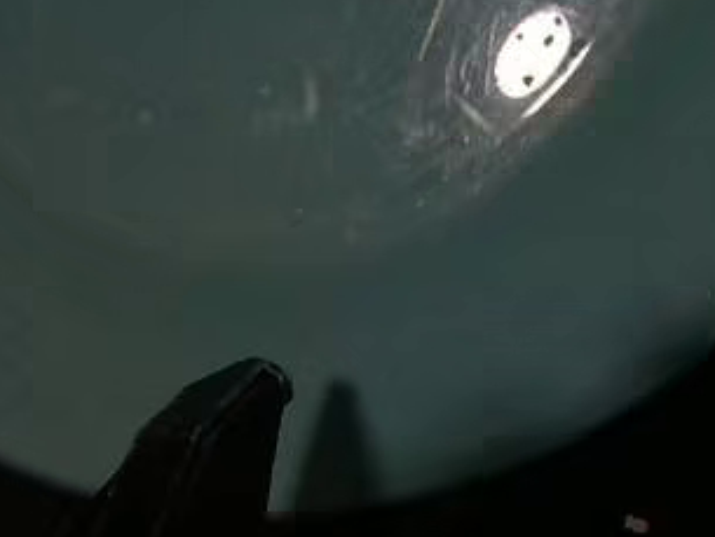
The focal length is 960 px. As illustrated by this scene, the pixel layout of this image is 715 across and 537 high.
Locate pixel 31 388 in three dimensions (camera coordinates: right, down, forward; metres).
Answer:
(-0.046, 0.017, 0.146)

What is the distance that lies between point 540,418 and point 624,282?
0.019 m

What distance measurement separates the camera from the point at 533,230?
0.122 metres

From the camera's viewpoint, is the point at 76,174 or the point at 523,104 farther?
the point at 76,174

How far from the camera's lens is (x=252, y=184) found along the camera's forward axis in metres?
0.145

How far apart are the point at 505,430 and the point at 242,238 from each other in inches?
2.03

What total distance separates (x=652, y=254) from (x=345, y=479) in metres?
0.048

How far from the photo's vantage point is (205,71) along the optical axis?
14.8 centimetres

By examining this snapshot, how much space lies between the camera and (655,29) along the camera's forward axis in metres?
0.118

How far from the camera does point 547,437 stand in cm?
11.3

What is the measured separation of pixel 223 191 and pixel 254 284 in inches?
0.62

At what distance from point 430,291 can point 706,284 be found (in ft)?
0.122

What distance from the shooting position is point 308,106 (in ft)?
0.463

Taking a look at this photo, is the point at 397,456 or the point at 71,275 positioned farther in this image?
the point at 71,275

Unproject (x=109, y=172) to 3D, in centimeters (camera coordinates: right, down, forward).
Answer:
(-3.8, -1.5, 15.6)

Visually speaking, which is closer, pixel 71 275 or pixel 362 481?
pixel 362 481

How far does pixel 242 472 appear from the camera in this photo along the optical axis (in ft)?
0.325

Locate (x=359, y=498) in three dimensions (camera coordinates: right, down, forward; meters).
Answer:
(0.001, 0.029, 0.122)

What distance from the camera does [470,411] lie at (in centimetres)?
11.9

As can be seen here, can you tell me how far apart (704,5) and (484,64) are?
3.0 centimetres

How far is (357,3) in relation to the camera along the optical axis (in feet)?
0.451
